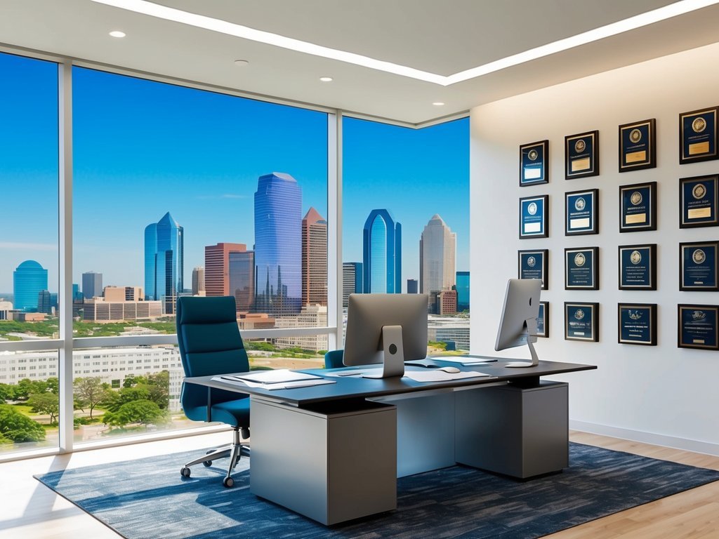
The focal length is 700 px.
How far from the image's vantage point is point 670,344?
533 cm

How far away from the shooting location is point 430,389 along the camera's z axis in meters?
3.81

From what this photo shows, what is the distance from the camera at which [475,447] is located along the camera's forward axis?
4.65 meters

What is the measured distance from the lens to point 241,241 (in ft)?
21.5

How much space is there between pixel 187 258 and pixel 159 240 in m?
0.29

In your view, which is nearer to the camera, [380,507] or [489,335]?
[380,507]

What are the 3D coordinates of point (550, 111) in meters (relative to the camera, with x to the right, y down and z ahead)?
(1.69, -1.40, 6.21)

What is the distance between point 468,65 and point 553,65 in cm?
66

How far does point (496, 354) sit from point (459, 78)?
2600mm

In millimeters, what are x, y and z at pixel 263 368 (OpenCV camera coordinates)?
(-888, 914, 6532)

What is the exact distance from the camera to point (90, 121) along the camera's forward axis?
5.72 m

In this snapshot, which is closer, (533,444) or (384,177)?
(533,444)

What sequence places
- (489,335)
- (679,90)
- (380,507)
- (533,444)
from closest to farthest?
(380,507) → (533,444) → (679,90) → (489,335)

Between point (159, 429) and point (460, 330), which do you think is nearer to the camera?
point (159, 429)

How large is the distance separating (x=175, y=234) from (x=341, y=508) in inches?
132

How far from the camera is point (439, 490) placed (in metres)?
4.21

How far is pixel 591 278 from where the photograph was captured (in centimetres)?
584

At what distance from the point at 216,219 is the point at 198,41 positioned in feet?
6.14

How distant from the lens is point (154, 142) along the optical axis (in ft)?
20.0

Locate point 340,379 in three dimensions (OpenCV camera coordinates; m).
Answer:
(-0.11, 0.63, 4.06)

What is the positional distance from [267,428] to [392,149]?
440cm

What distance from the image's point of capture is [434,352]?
291 inches

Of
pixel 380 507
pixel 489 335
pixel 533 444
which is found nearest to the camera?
pixel 380 507
